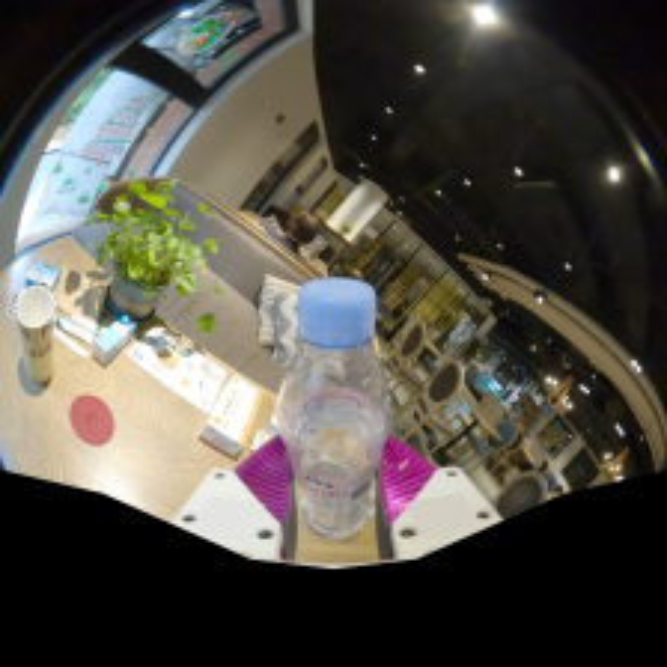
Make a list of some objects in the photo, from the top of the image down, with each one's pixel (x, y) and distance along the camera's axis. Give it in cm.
1. potted green plant: [147, 242], 36.3 cm
2. grey sofa: [230, 287], 139.1 cm
3. patterned cushion: [272, 287], 134.7 cm
4. patterned cushion: [287, 302], 129.2 cm
5. wooden chair: [409, 346], 300.8 cm
6. white paper sheet: [195, 379], 48.9 cm
7. wooden chair: [448, 382], 230.3 cm
8. wooden chair: [510, 439], 261.8 cm

